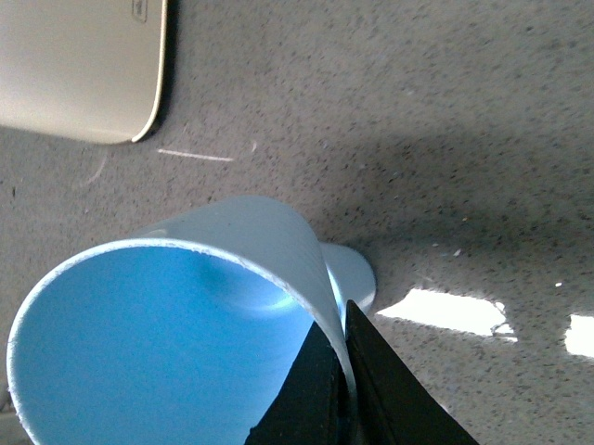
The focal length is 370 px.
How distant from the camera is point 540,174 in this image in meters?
0.208

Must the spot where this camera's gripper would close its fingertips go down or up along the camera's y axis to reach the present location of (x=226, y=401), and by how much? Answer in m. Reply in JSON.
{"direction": "down", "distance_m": 0.039}

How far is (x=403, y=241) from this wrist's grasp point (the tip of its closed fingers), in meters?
0.160

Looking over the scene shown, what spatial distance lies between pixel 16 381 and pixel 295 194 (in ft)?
0.727

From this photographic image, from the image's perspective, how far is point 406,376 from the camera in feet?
0.233

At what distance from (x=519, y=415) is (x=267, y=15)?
0.331m

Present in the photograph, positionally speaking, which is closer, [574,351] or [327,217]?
[574,351]

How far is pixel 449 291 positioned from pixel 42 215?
0.479 meters

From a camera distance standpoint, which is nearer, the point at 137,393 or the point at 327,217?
the point at 137,393

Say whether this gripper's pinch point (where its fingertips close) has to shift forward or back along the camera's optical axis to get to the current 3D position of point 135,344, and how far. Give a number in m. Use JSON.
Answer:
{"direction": "forward", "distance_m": 0.019}

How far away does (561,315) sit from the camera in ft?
0.675

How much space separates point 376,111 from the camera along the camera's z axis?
0.253 m

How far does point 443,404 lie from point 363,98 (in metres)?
0.212

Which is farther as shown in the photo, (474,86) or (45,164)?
(45,164)

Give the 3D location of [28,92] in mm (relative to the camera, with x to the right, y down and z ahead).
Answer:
(-188, -94, 256)

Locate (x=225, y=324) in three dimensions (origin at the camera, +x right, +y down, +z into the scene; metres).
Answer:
(-0.032, 0.043, 0.163)

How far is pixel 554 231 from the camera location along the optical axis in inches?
8.11

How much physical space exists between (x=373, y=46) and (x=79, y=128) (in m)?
0.240

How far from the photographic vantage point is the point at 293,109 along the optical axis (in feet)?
0.935

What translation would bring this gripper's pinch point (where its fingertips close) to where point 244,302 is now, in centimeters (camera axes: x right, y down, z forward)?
(-3.3, 1.4, 7.6)

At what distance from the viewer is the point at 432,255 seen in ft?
0.783

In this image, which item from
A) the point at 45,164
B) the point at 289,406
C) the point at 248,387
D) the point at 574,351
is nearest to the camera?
the point at 289,406

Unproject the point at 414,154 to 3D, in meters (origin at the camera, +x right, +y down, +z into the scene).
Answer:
(0.076, -0.048, 0.242)

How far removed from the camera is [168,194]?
35.4 cm

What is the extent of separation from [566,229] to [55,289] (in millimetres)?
237

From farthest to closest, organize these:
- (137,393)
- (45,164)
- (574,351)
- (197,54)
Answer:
(45,164), (197,54), (574,351), (137,393)

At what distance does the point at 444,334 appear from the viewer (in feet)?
0.775
